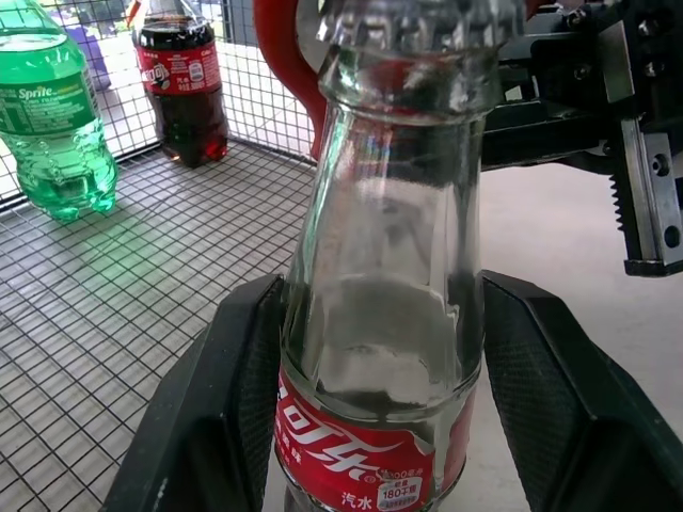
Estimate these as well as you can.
distance camera point <52, 63>
Reply in plain English.
Answer: Looks like 9.2 inches.
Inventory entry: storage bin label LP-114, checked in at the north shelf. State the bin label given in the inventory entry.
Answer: The bin label is LP-114.
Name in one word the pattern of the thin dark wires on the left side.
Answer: Grid
How far away from the viewer does the green bottle at <53, 118> sit? Reply in plain English.
Answer: I'd say 9.6 inches.
Is point <102, 262> in excess of 7.6 inches from the lens? True or false?
Answer: true
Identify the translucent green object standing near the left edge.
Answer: It is a plastic bottle of Sprite.
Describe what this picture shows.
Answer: A clear glass bottle with a red label is held between two black gripper fingers, with a green bottle and a dark soda bottle standing by a wire mesh basket behind it.
